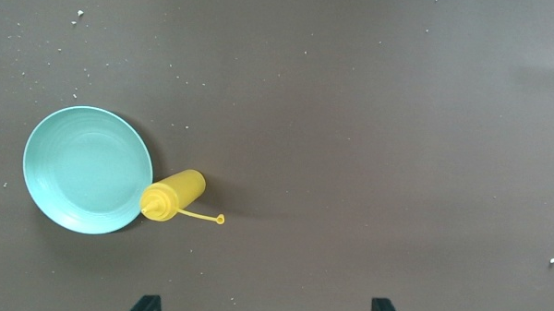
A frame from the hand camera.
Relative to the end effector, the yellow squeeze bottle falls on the left.
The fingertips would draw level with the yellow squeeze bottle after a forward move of 26.2 cm.
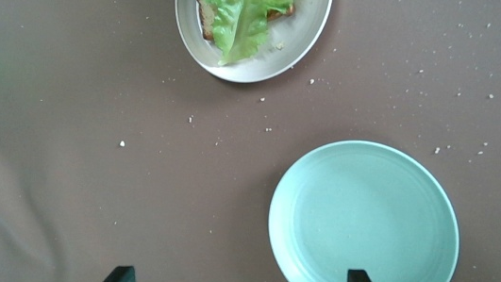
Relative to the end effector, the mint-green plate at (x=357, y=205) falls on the right.
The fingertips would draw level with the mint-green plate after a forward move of 23.5 cm.
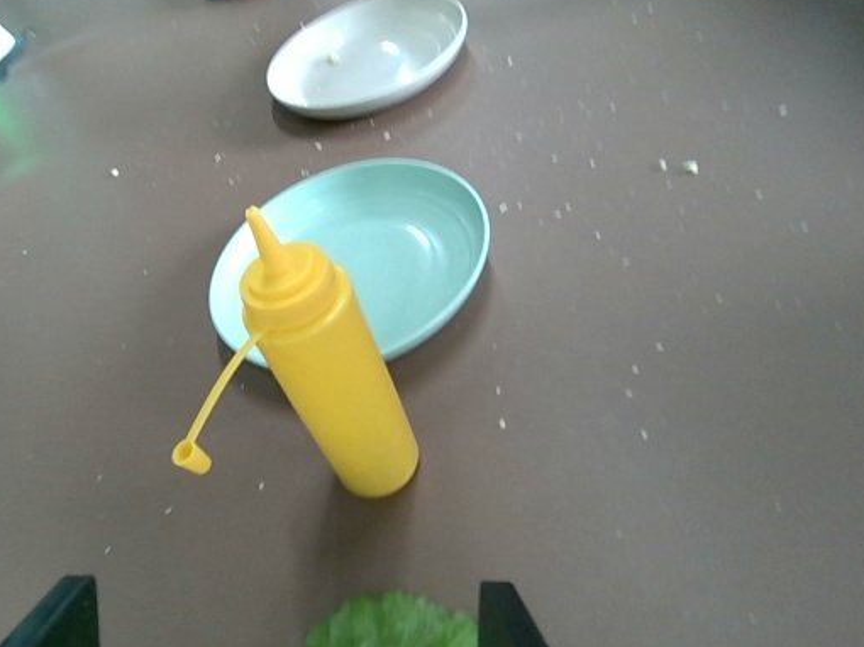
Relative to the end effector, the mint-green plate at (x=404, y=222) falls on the right.
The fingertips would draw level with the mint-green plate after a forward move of 32.8 cm.
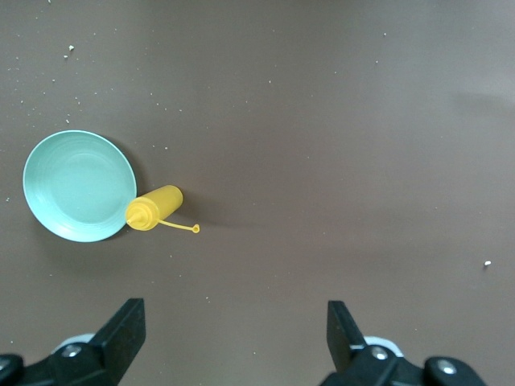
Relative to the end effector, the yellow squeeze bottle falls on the left.
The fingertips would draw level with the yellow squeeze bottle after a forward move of 25.9 cm.
